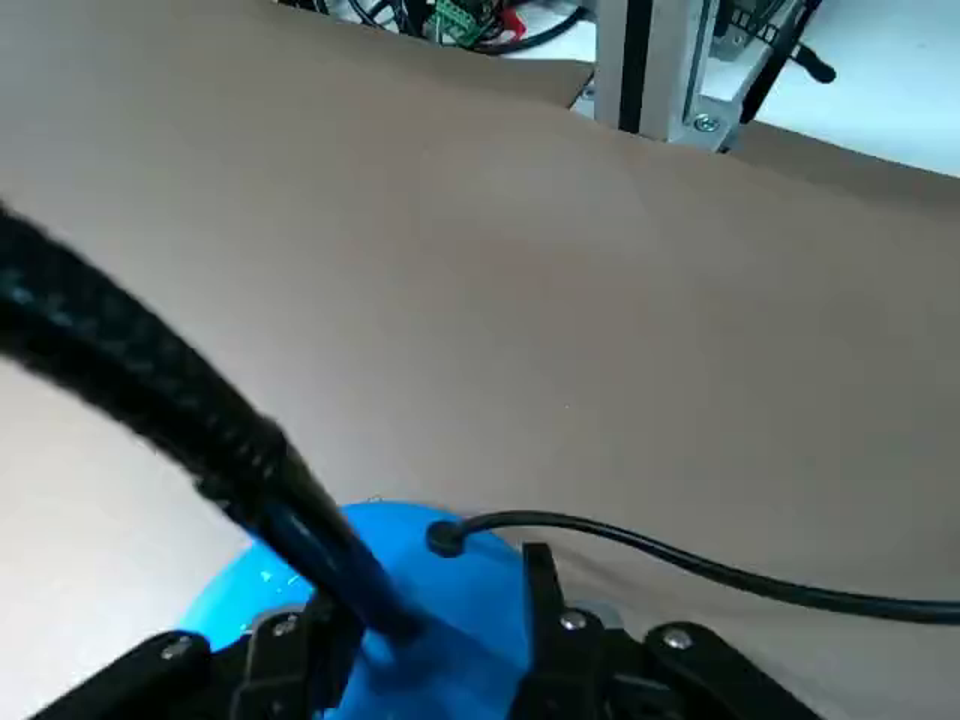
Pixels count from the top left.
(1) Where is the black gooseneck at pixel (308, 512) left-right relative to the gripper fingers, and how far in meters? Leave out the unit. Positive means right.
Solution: -0.014
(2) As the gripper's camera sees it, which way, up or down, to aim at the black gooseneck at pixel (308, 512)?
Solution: up
